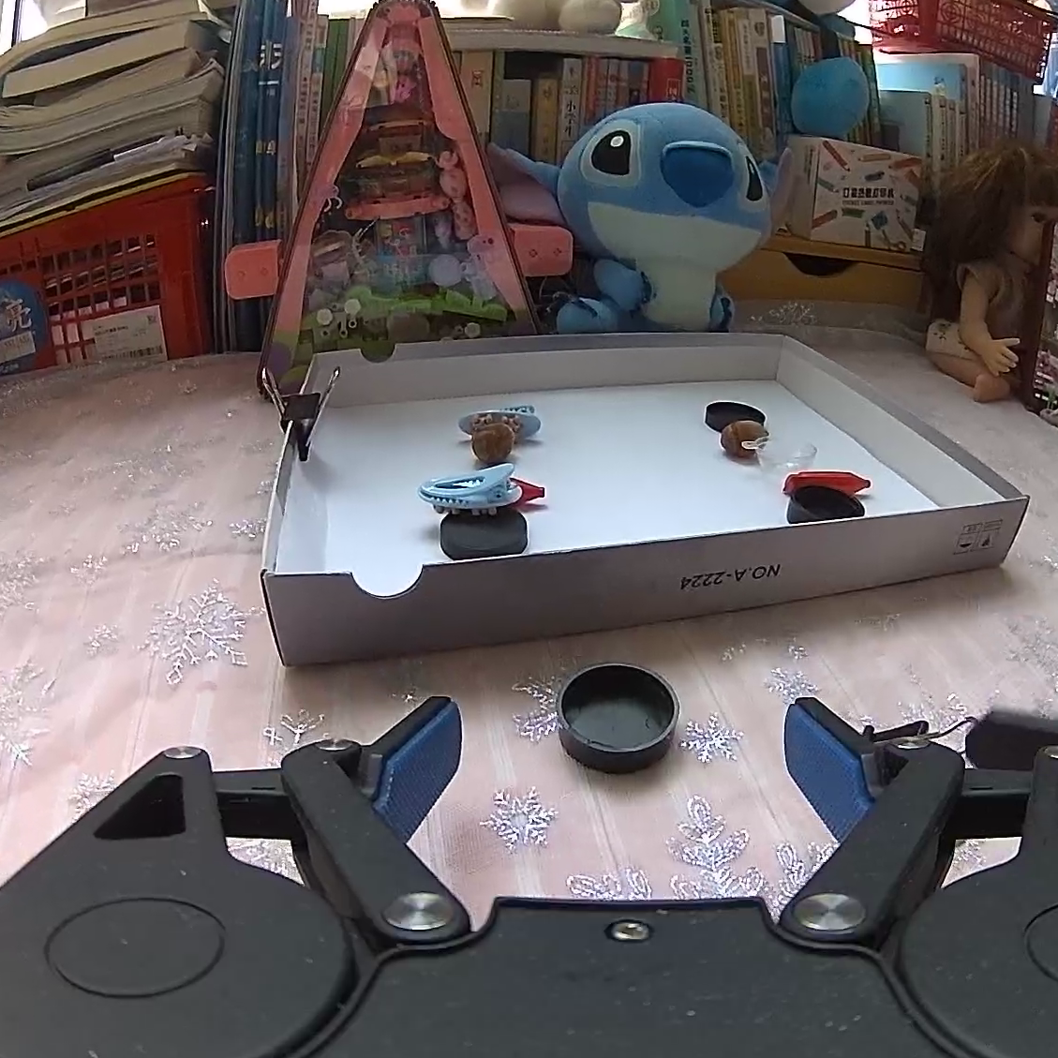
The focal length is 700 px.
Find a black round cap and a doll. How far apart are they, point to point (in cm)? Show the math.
Black round cap: at (619, 716), depth: about 19.4 cm
Doll: at (999, 297), depth: about 52.4 cm
Offset across the image: about 41.7 cm
Depth offset = 52.4 - 19.4 = 33.0 cm
Total distance = sqrt(offset across the image^2 + depth offset^2) = sqrt(41.7^2 + 33.0^2) = 53.2 cm
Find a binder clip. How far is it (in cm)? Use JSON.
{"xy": [307, 411], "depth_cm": 28.1}
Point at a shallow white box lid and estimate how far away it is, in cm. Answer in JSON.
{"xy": [633, 597], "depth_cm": 22.7}
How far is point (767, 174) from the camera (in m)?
0.49
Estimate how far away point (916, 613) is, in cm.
25.4
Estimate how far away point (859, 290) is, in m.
0.58
